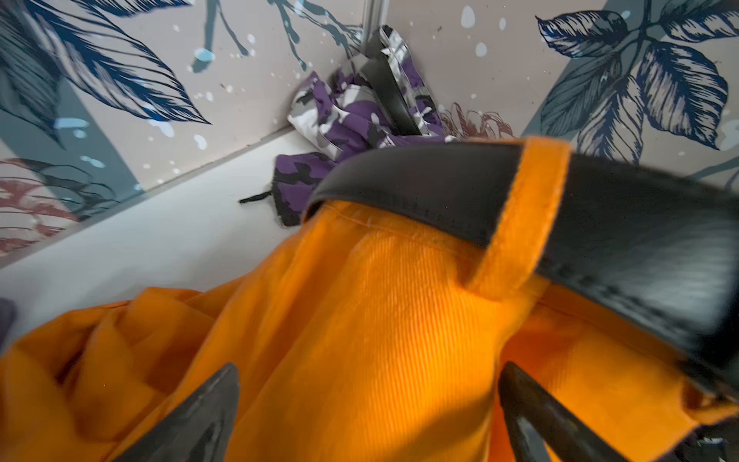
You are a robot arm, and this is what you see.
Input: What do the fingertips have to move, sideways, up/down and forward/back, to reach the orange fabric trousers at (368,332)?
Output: 0.0 inches left, 0.8 inches up, 0.0 inches back.
